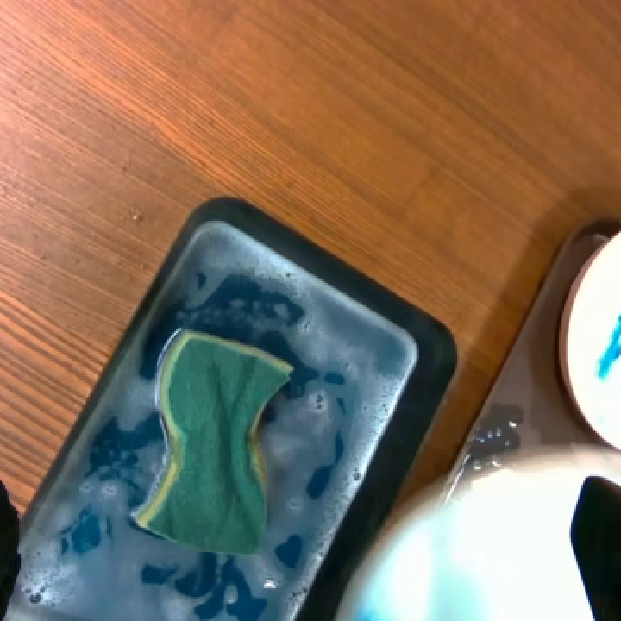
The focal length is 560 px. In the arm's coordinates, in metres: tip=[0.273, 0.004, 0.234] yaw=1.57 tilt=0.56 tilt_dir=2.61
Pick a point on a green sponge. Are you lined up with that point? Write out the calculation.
Green sponge: pixel (211, 439)
Going straight down, the gripper lands at: (172, 382)
Error right in the image ≈ 0.021 m
Error up in the image ≈ -0.030 m
Image right, in the arm's axes = (cos(yaw), sin(yaw)) = (cos(1.57), sin(1.57)) = (0.001, 1.000)
Image up, in the arm's axes = (-sin(yaw), cos(yaw)) = (-1.000, 0.001)
Move = error right × image right + error up × image up = 0.021 × (0.001, 1.000) + (-0.030) × (-1.000, 0.001) = (0.030, 0.021) m
New position = tip + move = (0.273, 0.004) + (0.030, 0.021) = (0.303, 0.025) m
Distance to move = √(0.030² + 0.021²) = 0.037 m
Lined up (within 0.02 m)? 0.037 ≥ 0.02, so no
